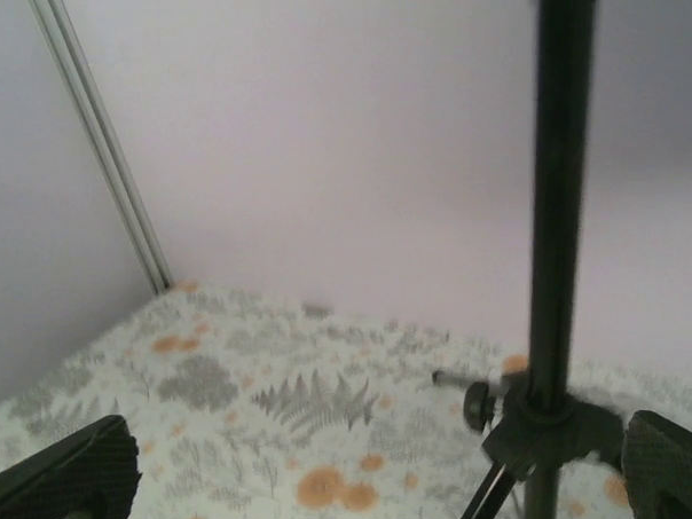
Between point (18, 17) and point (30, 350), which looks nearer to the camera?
point (18, 17)

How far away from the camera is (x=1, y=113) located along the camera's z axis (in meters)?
0.680

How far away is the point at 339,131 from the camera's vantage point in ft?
1.884

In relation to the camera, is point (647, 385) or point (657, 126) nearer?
point (657, 126)

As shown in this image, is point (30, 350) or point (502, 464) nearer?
point (502, 464)

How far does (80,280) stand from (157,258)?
131mm

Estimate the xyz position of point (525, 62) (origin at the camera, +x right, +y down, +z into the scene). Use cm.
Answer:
(16.2, -17.7, 43.6)

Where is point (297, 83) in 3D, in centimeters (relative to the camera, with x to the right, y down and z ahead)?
(-5.5, -20.2, 57.3)

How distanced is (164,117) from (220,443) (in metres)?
0.456

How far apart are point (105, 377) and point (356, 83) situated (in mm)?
509

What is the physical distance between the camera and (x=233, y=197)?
2.377 ft

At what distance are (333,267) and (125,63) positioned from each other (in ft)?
1.329

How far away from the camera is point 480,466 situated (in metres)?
0.456

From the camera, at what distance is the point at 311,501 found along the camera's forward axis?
45.8cm

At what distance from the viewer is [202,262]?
847mm

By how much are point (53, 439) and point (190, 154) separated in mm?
407

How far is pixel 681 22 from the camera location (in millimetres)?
364

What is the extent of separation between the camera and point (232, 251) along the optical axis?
79.1cm

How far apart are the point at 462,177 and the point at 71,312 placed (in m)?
0.637

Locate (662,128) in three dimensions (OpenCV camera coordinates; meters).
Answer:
(0.269, -0.111, 0.403)

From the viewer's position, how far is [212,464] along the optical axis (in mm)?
516

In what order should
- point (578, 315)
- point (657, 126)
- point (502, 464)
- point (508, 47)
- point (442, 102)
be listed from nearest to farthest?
point (502, 464) < point (657, 126) < point (508, 47) < point (442, 102) < point (578, 315)

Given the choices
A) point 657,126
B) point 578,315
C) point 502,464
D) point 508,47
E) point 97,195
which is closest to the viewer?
point 502,464
